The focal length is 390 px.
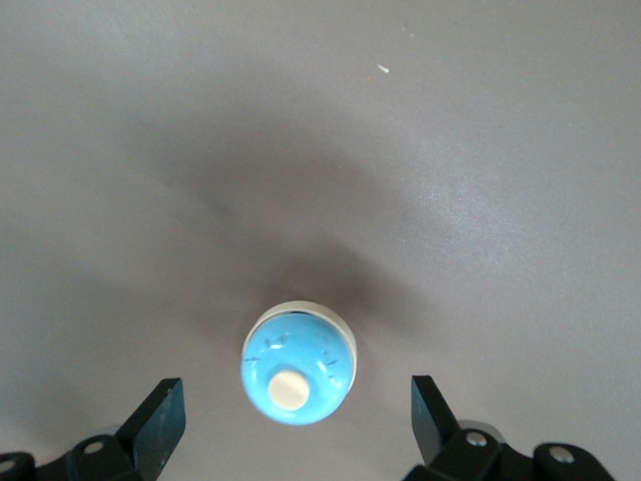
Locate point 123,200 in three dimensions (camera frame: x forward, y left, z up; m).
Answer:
(0.220, 0.114, 0.023)

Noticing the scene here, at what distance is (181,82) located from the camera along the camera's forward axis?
207 millimetres

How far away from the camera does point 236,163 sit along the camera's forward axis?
0.210 m

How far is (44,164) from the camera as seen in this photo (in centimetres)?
22.1

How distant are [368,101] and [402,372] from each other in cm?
14.9

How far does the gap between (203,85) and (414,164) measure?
119 mm

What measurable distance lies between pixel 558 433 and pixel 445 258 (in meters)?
0.120

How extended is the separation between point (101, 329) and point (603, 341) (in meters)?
0.286

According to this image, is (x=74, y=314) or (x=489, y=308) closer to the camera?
(x=489, y=308)

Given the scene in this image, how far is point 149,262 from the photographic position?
0.734 ft

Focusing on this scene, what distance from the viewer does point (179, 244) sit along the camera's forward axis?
8.67 inches

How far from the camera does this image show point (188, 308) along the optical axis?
0.226 m

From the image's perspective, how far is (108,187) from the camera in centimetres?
21.9

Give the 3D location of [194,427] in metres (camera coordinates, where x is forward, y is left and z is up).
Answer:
(0.238, 0.079, -0.114)

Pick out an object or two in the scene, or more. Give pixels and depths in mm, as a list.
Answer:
- blue bell [298,366]: 185 mm

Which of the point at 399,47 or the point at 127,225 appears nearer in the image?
the point at 399,47

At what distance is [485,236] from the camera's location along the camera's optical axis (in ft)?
0.668
